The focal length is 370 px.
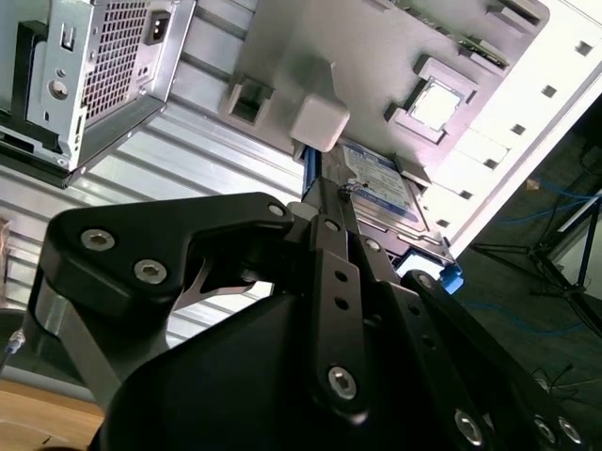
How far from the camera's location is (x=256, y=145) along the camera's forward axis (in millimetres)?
374

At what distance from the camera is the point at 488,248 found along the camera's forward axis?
1.390 m

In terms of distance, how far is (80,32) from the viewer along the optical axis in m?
0.165

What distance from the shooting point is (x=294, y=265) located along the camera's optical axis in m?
0.112

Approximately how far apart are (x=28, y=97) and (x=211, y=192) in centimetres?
22.4

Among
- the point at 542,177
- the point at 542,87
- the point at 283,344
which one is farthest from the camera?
the point at 542,177

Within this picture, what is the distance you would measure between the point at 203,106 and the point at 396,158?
0.191 meters

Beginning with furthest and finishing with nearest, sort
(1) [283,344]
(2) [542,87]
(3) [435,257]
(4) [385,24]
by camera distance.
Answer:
(2) [542,87], (4) [385,24], (3) [435,257], (1) [283,344]

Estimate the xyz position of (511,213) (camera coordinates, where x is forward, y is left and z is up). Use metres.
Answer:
(1.333, -0.763, 0.035)

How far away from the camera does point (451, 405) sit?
6.8 centimetres

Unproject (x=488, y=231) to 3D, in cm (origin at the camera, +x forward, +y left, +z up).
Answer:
(136.6, -69.7, -3.0)

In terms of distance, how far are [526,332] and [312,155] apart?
173.2cm

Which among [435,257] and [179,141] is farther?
[179,141]

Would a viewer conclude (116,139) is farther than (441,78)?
No

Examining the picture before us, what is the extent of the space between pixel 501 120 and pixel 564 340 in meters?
1.753

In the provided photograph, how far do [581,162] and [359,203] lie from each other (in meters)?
1.348

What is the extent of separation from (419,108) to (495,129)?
0.286ft

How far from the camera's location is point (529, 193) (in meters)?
1.291

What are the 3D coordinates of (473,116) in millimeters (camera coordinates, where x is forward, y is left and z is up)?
(343, -161, 99)

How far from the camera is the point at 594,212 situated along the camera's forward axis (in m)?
1.146

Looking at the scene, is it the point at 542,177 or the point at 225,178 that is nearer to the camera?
the point at 225,178

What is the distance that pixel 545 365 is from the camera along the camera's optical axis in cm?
174.5

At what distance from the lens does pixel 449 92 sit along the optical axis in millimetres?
321
